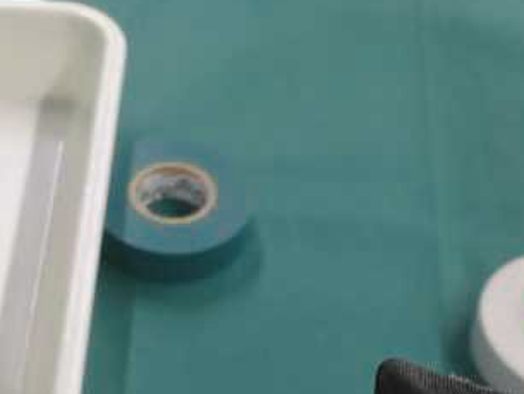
Query: Would you mind estimating how wide the blue tape roll is, in centimetres? Round it.
Result: ~6 cm
Query: What is the distance between the camera and the blue tape roll, in centimetres? Round it.
Result: ~45 cm
